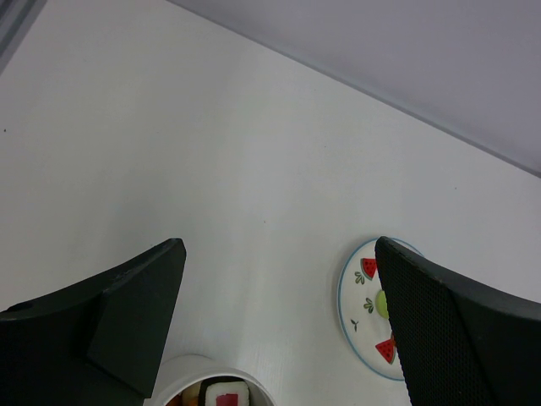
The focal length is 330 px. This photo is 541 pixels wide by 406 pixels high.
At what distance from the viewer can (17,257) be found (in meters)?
0.342

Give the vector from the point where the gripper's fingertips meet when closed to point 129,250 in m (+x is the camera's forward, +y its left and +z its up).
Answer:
(0.237, 0.172, -0.036)

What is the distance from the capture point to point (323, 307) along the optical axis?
18.15 inches

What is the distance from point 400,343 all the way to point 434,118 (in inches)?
27.48

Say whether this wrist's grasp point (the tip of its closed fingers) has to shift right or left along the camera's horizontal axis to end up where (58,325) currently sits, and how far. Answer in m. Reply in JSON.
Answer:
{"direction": "left", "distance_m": 0.048}

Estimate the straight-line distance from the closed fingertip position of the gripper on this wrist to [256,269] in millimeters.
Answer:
300

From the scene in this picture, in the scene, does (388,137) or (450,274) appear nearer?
(450,274)

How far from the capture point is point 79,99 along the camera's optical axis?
1.371 feet

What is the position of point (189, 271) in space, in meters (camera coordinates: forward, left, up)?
(0.407, 0.105, -0.083)

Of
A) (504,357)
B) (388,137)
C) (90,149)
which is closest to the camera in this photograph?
(504,357)

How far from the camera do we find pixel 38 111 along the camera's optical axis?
394mm

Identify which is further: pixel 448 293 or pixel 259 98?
pixel 259 98

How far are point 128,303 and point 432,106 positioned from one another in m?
0.719

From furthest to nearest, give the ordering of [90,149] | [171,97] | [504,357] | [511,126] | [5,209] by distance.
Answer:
1. [511,126]
2. [171,97]
3. [90,149]
4. [5,209]
5. [504,357]

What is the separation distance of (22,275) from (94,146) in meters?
0.164

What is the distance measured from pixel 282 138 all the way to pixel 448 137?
395mm

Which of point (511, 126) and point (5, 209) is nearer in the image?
point (5, 209)

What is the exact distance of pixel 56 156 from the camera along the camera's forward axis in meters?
0.387

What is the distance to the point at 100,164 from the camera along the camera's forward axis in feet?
1.322

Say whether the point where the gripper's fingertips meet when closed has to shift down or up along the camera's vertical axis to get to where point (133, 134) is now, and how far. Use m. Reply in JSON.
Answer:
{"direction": "up", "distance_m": 0.109}

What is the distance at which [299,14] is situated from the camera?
53.3 centimetres

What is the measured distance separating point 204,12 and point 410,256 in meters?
0.582

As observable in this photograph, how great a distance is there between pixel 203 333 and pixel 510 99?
2.236 ft

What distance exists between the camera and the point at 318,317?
0.453 m

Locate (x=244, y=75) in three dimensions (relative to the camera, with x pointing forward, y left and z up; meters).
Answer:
(0.533, 0.049, 0.207)

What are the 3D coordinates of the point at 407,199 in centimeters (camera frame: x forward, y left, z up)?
(58.9, -23.8, 0.8)

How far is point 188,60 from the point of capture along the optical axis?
499 millimetres
